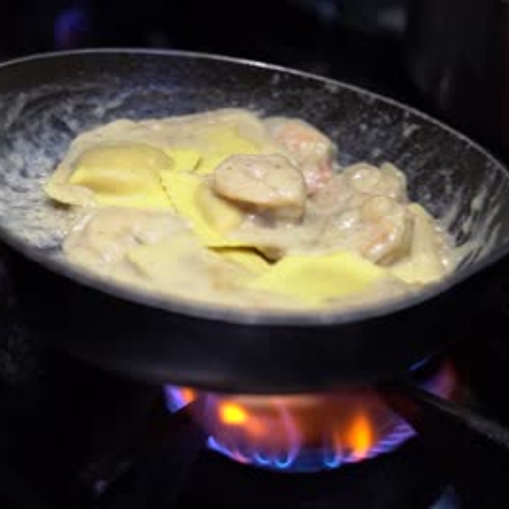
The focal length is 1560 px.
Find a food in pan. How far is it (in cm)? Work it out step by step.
Pixel: (241, 214)
Endpoints: (45, 184), (450, 249)
Size in pixels = √((450 − 45)² + (249 − 184)²) = 410 px
Physical size ≈ 17.3 cm
Distance from the camera = focal length × physical size ÷ size in pixels = 1560 × 17.3 ÷ 410 = 65.8 cm
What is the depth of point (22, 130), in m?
0.730
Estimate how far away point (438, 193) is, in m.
0.707
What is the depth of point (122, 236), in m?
0.637
